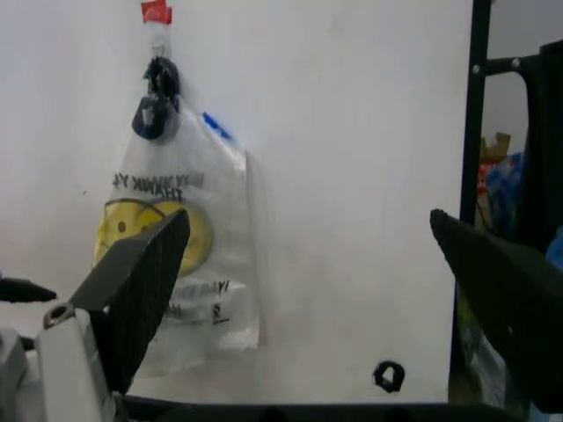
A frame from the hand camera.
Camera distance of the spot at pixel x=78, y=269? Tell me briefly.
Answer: I'd estimate 66.1 centimetres.
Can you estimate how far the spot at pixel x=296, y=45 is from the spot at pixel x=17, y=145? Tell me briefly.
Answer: They're about 64.1 centimetres apart.
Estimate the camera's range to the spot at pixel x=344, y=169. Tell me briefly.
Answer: The spot at pixel x=344, y=169 sits about 49.2 centimetres away.
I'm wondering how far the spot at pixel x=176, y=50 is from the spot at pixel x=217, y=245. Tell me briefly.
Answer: About 27.6 centimetres apart.
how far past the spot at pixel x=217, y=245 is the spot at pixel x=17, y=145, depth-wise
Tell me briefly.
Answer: 9.1 centimetres.
